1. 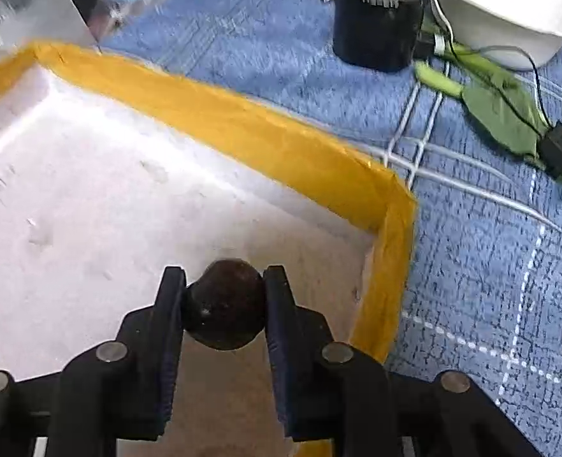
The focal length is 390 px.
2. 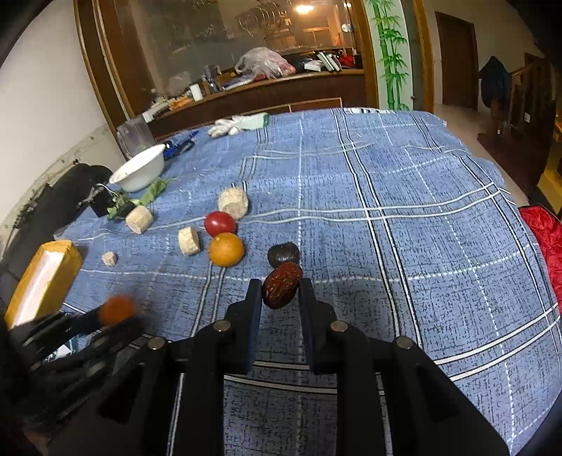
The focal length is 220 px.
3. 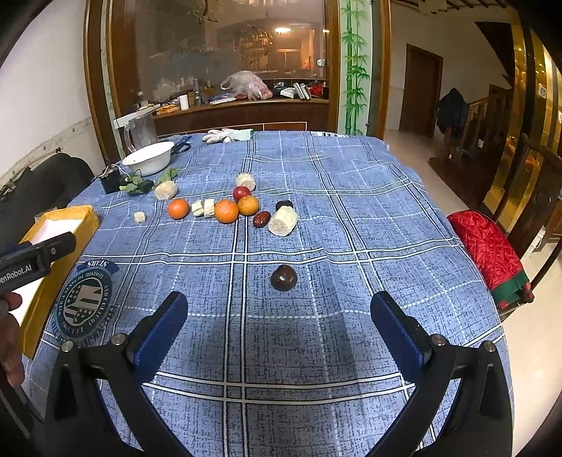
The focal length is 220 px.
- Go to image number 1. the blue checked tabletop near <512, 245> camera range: 6.5 inches
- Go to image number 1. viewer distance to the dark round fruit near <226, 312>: 4.2 inches
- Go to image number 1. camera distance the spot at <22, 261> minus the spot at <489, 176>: -1.5 inches
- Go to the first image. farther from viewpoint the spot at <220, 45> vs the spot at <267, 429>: the spot at <220, 45>
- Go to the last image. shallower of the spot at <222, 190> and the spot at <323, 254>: the spot at <323, 254>
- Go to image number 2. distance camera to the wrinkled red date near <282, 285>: 4.6 inches
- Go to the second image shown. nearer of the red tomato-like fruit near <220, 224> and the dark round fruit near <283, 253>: the dark round fruit
